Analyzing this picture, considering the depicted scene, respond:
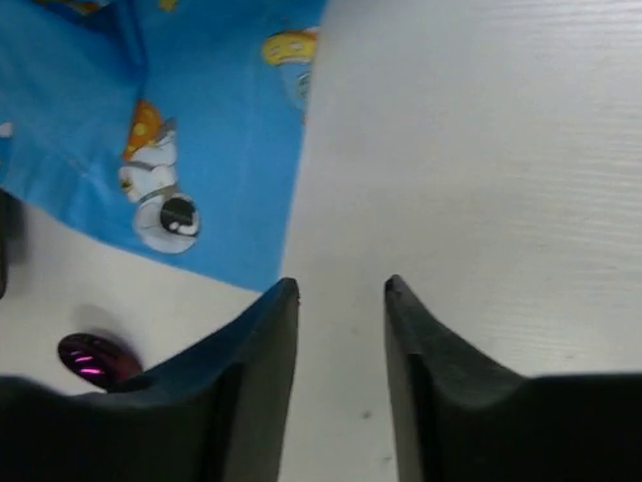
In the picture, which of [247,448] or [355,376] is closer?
[247,448]

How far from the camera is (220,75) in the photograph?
251 mm

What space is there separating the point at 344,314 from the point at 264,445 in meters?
0.160

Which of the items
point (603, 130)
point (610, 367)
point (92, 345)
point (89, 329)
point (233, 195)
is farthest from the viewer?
point (89, 329)

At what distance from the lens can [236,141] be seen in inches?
10.20

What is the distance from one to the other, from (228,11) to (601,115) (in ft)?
0.566

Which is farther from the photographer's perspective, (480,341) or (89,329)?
(89,329)

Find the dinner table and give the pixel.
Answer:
[563, 103]

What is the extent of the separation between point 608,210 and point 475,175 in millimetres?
57

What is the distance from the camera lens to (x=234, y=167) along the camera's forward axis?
0.263 m

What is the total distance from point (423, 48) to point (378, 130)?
0.133ft

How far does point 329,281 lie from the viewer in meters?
0.260

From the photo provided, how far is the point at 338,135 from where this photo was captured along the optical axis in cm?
24.0

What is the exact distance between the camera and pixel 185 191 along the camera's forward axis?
0.276m

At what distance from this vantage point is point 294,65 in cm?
23.9

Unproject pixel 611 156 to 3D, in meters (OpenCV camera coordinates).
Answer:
(0.118, -0.034, 0.198)

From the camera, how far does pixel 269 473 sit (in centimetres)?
10.8

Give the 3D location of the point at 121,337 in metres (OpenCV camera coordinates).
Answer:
(-0.121, 0.059, 0.322)
